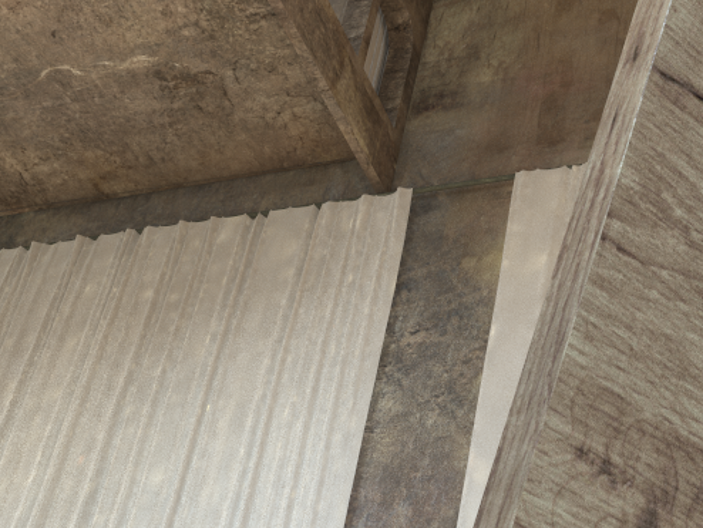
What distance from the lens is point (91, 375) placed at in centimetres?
1168

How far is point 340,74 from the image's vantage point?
36.9 feet

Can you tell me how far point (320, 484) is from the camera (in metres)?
9.78

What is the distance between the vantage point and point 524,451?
433mm

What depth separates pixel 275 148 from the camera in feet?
41.2

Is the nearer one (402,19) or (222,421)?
(222,421)

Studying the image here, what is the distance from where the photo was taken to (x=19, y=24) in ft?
39.4

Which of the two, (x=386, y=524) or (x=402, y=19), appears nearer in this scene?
(x=386, y=524)

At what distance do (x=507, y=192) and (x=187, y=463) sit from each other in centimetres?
369

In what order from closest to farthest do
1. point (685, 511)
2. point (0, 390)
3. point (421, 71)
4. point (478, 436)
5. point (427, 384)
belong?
point (685, 511) < point (478, 436) < point (427, 384) < point (0, 390) < point (421, 71)

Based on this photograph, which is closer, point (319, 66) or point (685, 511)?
point (685, 511)

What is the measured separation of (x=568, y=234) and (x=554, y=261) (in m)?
9.97

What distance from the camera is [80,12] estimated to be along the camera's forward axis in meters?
11.7

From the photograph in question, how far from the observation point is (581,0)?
12.6 metres

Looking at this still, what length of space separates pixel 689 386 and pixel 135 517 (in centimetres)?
1024

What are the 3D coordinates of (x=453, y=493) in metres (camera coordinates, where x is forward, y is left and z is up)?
(9.42, -0.77, -1.74)

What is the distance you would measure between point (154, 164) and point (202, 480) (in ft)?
13.0

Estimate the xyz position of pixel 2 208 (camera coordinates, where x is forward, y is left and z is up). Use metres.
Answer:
(14.14, 3.75, 0.56)

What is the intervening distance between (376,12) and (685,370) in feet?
39.1

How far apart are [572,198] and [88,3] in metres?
4.56

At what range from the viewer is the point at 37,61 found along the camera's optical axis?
12.3 metres

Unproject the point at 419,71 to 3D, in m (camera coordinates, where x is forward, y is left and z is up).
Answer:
(12.93, -0.69, 1.89)

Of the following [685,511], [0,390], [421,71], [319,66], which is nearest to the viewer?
[685,511]
